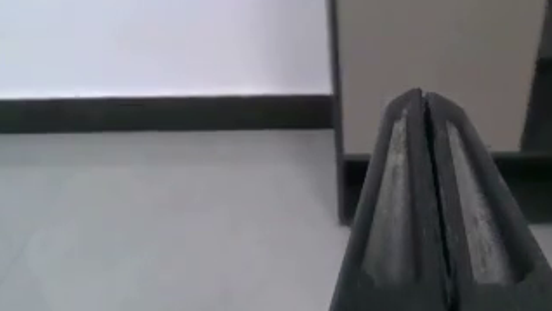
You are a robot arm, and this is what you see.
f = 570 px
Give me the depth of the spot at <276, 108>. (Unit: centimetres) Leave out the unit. 85.5
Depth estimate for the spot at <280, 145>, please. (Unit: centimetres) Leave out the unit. 84.6
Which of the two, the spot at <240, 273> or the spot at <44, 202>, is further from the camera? spot at <44, 202>
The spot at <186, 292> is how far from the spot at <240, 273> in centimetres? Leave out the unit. 6.0
